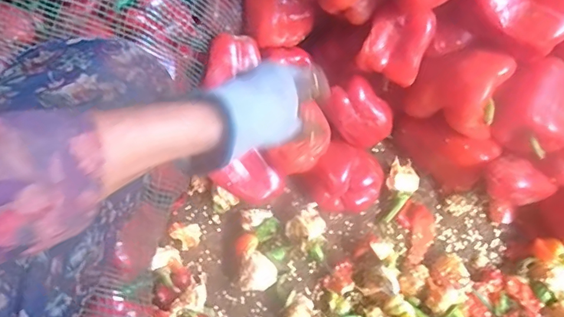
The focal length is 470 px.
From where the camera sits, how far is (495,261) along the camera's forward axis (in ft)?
1.772

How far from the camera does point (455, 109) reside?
0.482 meters

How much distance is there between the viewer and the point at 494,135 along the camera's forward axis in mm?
501

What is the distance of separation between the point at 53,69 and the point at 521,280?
497 millimetres

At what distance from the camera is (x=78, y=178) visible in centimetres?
28.4

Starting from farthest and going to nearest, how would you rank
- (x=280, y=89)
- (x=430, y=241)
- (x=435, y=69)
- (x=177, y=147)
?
(x=430, y=241) > (x=435, y=69) > (x=280, y=89) > (x=177, y=147)

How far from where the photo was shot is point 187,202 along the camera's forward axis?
585 mm

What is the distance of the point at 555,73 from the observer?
0.458 metres

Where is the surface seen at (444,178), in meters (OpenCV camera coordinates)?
(0.193, 0.023, 0.559)

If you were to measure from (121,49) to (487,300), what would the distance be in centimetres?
44.0

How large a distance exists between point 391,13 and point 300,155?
0.576 feet

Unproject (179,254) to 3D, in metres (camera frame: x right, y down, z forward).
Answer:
(-0.121, 0.112, 0.551)

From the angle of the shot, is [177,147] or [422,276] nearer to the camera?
[177,147]

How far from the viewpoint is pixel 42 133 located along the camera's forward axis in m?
0.269

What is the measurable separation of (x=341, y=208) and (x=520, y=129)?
21.6 cm

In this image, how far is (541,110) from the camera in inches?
17.86

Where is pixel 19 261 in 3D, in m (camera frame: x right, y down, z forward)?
(-0.181, 0.071, 0.325)

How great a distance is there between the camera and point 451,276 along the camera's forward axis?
20.18 inches

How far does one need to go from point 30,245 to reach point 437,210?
0.446m

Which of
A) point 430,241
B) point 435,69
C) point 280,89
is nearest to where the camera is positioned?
point 280,89

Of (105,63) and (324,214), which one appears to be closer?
(105,63)

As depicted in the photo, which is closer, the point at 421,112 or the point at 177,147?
the point at 177,147

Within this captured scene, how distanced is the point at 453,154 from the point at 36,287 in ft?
1.400
